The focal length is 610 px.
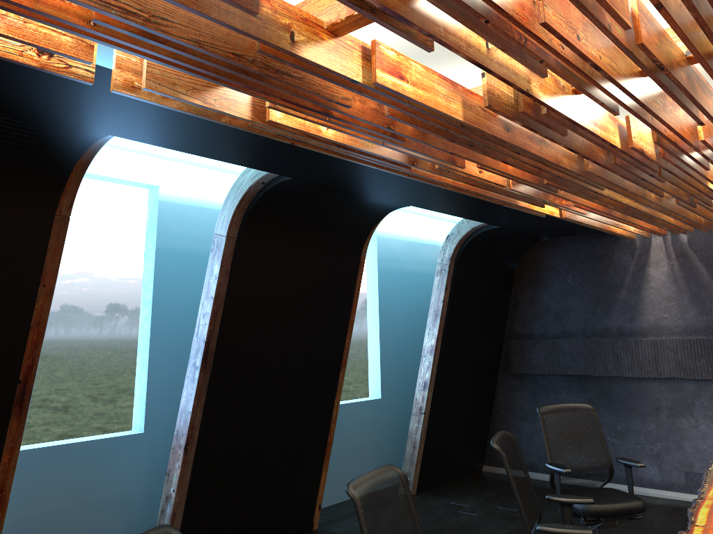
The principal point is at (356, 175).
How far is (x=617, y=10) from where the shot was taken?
208cm

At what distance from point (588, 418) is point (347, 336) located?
2311mm

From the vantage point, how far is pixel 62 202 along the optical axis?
3977 mm

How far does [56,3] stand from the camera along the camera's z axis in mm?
2037

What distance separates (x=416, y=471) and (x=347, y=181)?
168 inches

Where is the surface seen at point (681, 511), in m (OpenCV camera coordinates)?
(3.38, 3.50, 6.36)

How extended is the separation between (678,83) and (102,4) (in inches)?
92.7

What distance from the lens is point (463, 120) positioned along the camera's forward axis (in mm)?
3133

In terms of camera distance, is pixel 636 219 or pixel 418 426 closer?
pixel 636 219

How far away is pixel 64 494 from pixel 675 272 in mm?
6672

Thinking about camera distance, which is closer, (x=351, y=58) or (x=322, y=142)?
(x=351, y=58)

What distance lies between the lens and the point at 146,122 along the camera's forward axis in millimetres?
3426

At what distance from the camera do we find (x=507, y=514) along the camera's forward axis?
6.37 metres

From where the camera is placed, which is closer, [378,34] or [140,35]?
[140,35]

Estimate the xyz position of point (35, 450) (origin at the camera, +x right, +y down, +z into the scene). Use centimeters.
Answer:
(-247, 212, 469)

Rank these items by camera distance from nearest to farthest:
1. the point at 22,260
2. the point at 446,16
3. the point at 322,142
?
the point at 446,16 → the point at 322,142 → the point at 22,260

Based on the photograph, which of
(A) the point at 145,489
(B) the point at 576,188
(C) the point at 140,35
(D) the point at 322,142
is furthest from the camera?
(A) the point at 145,489

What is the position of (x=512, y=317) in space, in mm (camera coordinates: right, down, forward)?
(2161, 1973, 8478)

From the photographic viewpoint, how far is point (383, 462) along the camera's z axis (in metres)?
7.60

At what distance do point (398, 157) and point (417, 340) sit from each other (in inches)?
210

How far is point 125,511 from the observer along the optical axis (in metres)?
5.12

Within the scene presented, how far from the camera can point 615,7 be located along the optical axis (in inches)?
81.6

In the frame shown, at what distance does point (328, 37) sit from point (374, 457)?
6.42 m
